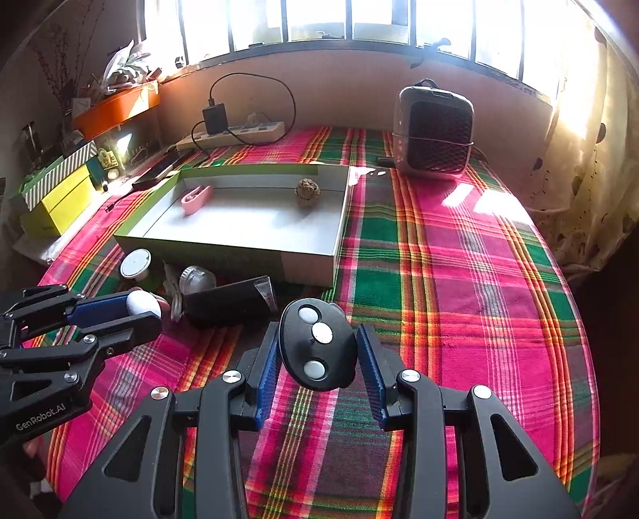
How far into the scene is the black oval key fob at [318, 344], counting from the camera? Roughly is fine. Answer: Roughly 11 cm from the viewpoint.
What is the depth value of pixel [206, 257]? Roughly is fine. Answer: About 19 cm from the camera.
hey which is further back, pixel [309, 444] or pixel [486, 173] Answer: Pixel [486, 173], I'd say.
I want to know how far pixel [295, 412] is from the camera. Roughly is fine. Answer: It's about 13 cm away.
